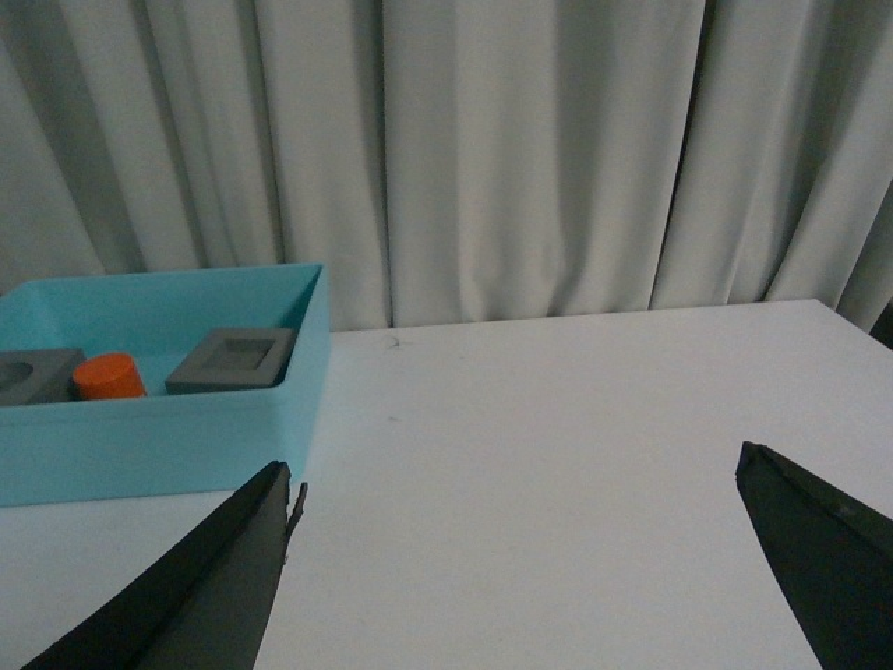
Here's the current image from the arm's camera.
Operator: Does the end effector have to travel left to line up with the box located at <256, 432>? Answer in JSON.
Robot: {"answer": true}
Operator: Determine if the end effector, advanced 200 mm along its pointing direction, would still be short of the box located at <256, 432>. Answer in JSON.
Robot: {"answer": true}
